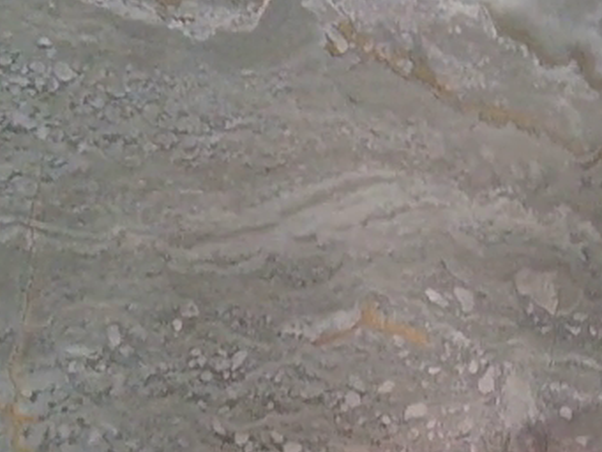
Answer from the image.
distance camera to the surface at (x=320, y=46)	136 millimetres
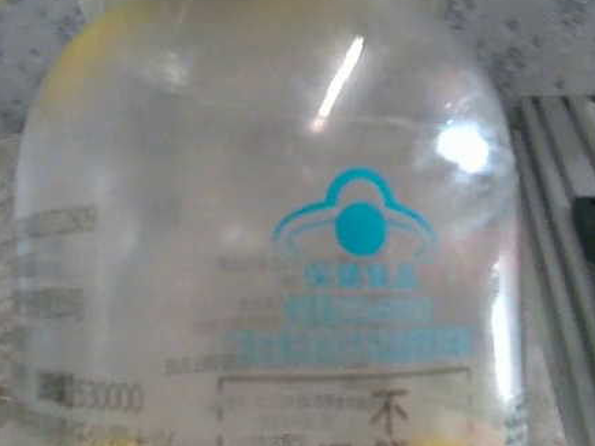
distance camera to the surface at (x=354, y=396)	50 millimetres
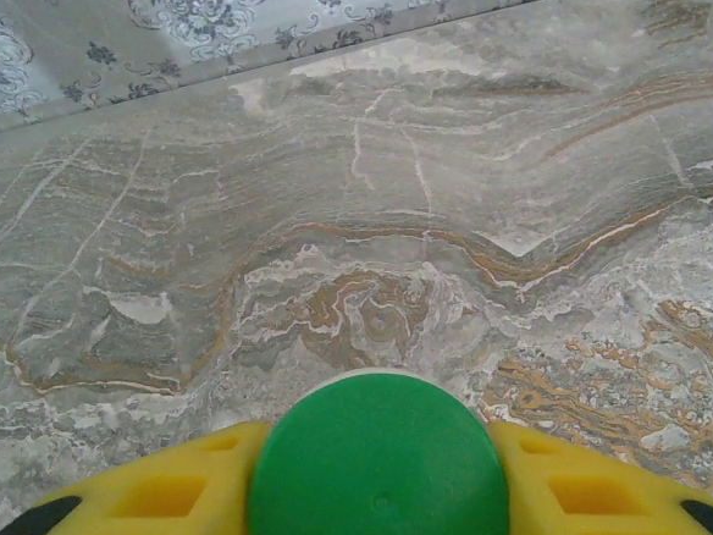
distance camera to the surface at (x=198, y=110)	238 millimetres
